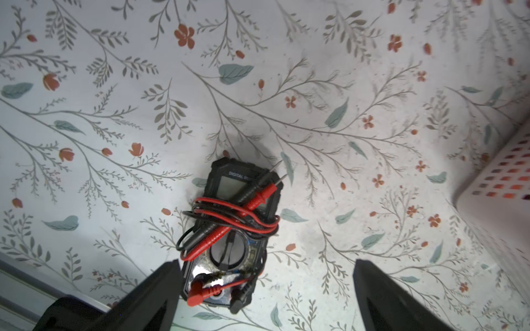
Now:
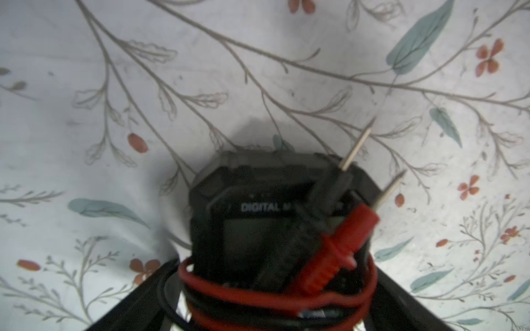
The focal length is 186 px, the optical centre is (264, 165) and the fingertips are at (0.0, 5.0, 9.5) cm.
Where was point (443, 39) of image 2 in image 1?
[347, 115]
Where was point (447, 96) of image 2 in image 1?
[354, 136]
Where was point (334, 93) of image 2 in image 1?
[305, 135]
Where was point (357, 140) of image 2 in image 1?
[316, 155]
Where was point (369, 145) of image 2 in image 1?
[323, 157]
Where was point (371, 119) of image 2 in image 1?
[323, 146]
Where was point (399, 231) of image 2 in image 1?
[346, 204]
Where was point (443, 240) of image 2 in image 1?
[373, 212]
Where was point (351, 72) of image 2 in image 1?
[311, 127]
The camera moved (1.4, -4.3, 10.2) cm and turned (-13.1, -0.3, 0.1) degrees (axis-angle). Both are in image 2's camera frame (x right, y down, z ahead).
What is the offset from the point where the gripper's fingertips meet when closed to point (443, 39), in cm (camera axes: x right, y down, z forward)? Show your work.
Match in image 1: (347, 115)
Lens distortion: small
With the camera's turn undone = (347, 115) rotated by (13.1, 0.3, -0.1) degrees = (356, 65)
Parallax in x = 356 - 443 = -87 px
Pixels from centre = 356 - 264 = 92 px
Depth = (focal length · move right - pixels from centre · move ahead) / parallax = (186 · 1.4 - 92 · 10.2) / (-87) = (260.4 - 938.4) / (-87) = -678 / (-87) = 7.8 cm
Right of the camera ≈ 7.5 cm
Down from the camera ≈ -5.0 cm
Offset = (right, down, depth) - fingertips = (7.5, -5.0, 7.8) - (0.0, 5.0, 9.5) = (7.5, -10.0, -1.7) cm
Would the fingertips close on that exact spot? no
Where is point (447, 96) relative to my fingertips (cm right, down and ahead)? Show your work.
Match in image 1: (354, 136)
Lens distortion: small
With the camera's turn undone = (354, 136) rotated by (13.1, 0.3, -0.1) degrees = (361, 90)
Parallax in x = 361 - 447 = -86 px
Pixels from centre = 361 - 264 = 97 px
Depth = (focal length · move right - pixels from centre · move ahead) / parallax = (186 · 1.4 - 97 · 10.2) / (-86) = (260.4 - 989.4) / (-86) = -729 / (-86) = 8.5 cm
Right of the camera ≈ 8.4 cm
Down from the camera ≈ -3.0 cm
Offset = (right, down, depth) - fingertips = (8.4, -3.0, 8.5) - (0.0, 5.0, 9.5) = (8.4, -8.0, -1.0) cm
Would the fingertips close on that exact spot? no
